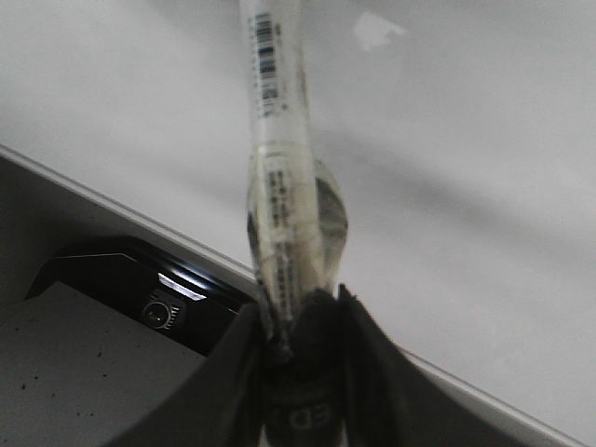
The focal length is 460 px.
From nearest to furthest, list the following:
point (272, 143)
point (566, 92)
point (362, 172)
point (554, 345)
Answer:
point (272, 143) < point (566, 92) < point (362, 172) < point (554, 345)

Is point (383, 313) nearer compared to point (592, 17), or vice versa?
point (592, 17)

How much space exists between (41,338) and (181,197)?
1.941ft

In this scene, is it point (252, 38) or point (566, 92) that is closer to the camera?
point (252, 38)

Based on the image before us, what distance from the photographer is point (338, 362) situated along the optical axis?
8.5 centimetres

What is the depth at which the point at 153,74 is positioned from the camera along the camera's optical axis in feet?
0.626

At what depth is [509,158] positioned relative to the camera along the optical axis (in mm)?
149

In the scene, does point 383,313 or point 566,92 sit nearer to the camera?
point 566,92

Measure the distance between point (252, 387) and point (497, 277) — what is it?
150 mm

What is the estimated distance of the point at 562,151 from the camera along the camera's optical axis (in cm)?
13.9

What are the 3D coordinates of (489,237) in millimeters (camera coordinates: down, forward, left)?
(10, 181, -76)

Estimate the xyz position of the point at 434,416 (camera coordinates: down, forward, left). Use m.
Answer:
(0.029, 0.066, -0.020)

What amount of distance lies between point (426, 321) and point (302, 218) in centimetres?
18.0

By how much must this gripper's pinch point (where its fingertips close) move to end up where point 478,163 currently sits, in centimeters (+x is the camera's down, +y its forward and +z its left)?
(-4.9, 3.9, -5.9)

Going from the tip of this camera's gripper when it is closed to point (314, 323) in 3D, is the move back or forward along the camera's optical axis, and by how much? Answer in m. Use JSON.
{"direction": "back", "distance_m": 0.019}

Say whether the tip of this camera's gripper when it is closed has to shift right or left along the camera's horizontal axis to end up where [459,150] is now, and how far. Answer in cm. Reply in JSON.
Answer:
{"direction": "right", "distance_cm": 5.2}

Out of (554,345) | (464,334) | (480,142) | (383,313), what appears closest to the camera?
(480,142)

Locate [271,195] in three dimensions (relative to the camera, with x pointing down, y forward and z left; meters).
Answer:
(-0.004, 0.094, 0.005)

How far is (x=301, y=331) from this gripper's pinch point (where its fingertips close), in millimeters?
23

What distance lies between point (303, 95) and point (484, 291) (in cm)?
15.3

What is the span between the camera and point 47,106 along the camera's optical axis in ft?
0.845

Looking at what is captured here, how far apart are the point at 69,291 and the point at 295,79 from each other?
0.876m

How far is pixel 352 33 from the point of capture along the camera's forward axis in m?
0.138

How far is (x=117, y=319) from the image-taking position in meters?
0.835

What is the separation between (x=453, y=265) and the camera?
205 millimetres

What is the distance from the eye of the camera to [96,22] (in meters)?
0.182

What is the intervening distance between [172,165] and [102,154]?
2.33 inches
